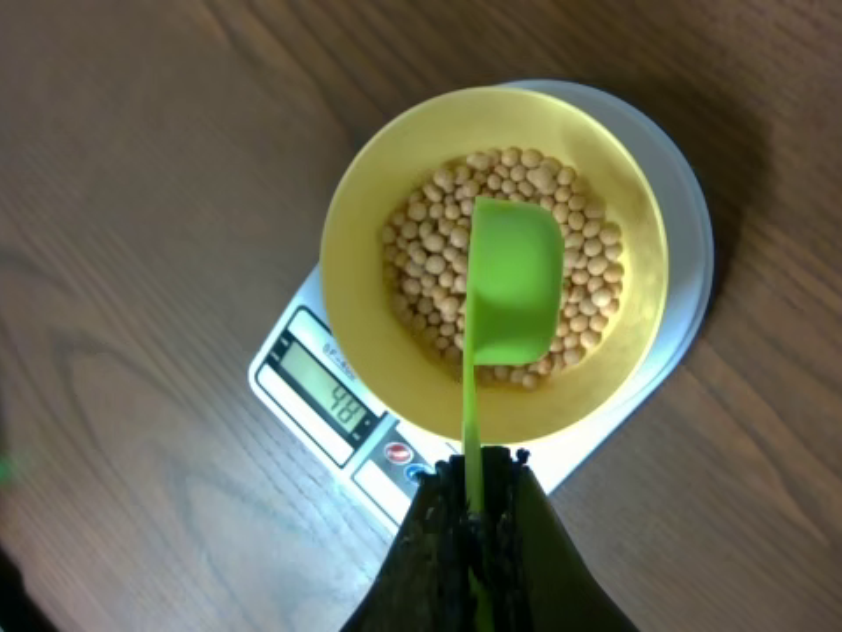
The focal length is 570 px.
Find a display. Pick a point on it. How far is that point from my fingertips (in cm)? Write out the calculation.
Where the fingertips would meet: at (460, 522), depth ≈ 9.5 cm
Display: at (332, 395), depth ≈ 28.6 cm
Forward = object depth - fingertip depth = 28.6 - 9.5 = 19.1 cm
Right of the fingertips ≈ -6.4 cm
Down from the fingertips ≈ 0.7 cm
Straight-line distance = √(forward² + right² + down²) = √(19.1² + (-6.4)² + 0.7²) = 20.2 cm
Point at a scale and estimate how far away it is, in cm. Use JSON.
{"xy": [367, 445], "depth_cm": 28.1}
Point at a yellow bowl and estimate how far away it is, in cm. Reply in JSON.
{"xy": [476, 120], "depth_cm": 20.1}
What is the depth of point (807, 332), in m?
0.24
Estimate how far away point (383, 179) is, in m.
0.21
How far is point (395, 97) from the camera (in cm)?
28.1
